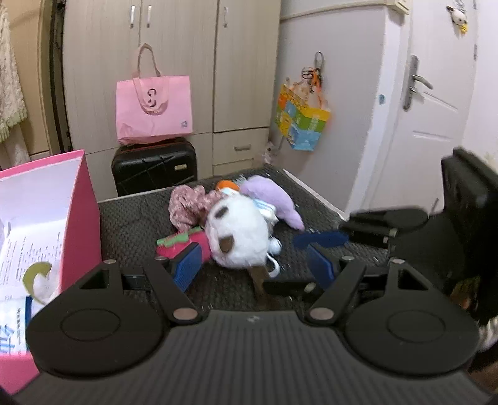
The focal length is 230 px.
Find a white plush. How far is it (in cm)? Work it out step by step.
Location: (242, 222)
Opposite edges: (230, 196), (243, 268)
Size in the image = √((243 - 230)² + (268 - 196)²) = 73 px
Real size ≈ 8.1 cm
Distance from the camera = focal length × real size / size in the image = 230 × 8.1 / 73 = 25.5 cm
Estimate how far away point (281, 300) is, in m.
0.23
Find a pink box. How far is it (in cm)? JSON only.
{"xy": [59, 212], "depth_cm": 27.0}
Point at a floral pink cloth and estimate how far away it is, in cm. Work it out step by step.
Location: (189, 207)
Opposite edges: (174, 225), (203, 186)
Size in the image = √((203 - 174)² + (225 - 186)²) = 49 px
Real size ≈ 6.4 cm
Distance from the camera = focal length × real size / size in the image = 230 × 6.4 / 49 = 30.0 cm
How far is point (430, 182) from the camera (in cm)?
102.6
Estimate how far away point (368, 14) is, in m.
0.54
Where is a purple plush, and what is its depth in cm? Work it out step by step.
Location: (258, 187)
Opposite edges: (246, 180), (300, 216)
Size in the image = √((300 - 246)² + (216 - 180)²) = 65 px
Real size ≈ 9.3 cm
Distance from the camera = focal length × real size / size in the image = 230 × 9.3 / 65 = 32.9 cm
